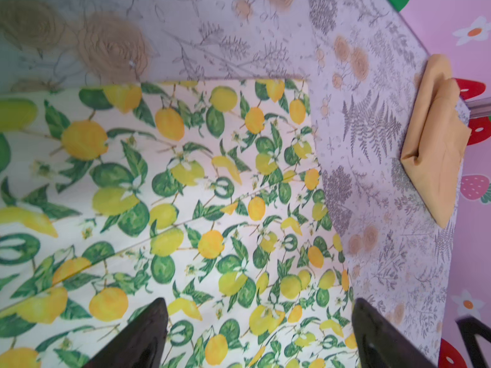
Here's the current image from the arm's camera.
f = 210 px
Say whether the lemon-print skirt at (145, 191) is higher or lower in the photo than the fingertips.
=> higher
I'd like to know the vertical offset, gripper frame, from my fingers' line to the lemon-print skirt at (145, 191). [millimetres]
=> 14 mm up
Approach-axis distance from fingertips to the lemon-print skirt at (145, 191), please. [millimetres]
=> 74 mm
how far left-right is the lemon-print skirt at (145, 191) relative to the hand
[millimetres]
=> 86 mm left
